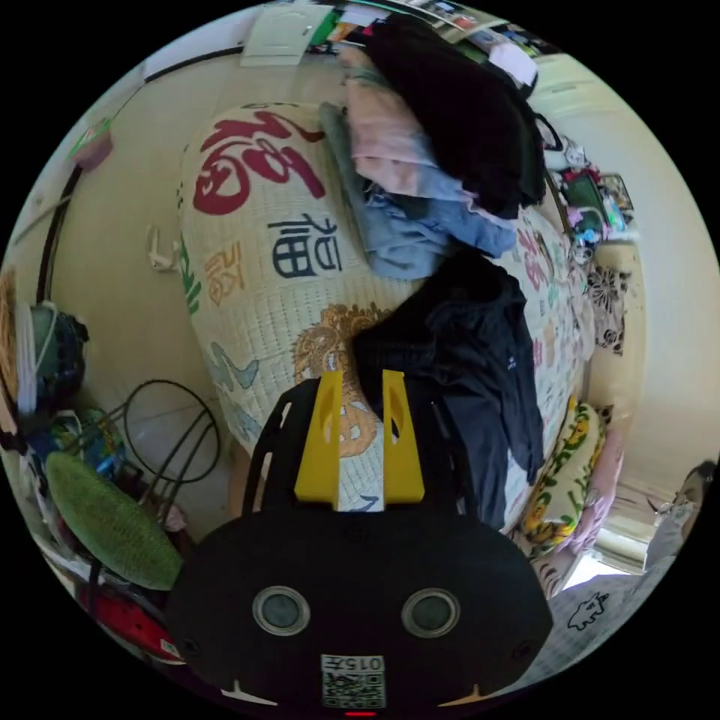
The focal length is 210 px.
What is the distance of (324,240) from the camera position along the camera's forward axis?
0.756 feet

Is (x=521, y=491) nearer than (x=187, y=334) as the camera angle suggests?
No

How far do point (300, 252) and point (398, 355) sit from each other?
16.8 centimetres

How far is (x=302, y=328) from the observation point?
0.751 feet

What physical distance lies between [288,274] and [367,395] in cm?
17.7

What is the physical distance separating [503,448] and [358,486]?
1.406 ft

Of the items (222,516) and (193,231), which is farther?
(222,516)

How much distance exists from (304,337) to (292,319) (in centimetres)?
2.5

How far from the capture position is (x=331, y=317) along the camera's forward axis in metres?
0.247

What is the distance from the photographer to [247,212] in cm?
17.8

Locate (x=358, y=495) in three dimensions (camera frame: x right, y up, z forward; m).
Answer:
(-0.007, -0.206, 0.303)

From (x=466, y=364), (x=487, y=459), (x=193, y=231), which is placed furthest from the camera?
(x=487, y=459)

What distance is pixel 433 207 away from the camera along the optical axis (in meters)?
0.164

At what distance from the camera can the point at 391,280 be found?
284 mm

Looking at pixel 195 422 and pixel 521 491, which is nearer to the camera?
pixel 195 422

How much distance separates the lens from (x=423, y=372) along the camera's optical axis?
0.895 ft

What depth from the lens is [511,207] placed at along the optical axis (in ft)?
0.606

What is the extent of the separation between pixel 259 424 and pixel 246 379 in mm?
56

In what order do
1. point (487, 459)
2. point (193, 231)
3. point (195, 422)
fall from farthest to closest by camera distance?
point (195, 422)
point (487, 459)
point (193, 231)

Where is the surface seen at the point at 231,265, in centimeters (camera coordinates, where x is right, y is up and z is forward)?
(-14.2, 11.0, 18.6)

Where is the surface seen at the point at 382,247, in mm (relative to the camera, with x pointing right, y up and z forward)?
(25, 148, 236)

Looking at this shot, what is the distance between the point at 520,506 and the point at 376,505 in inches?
44.56

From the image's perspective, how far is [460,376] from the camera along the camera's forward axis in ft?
1.002
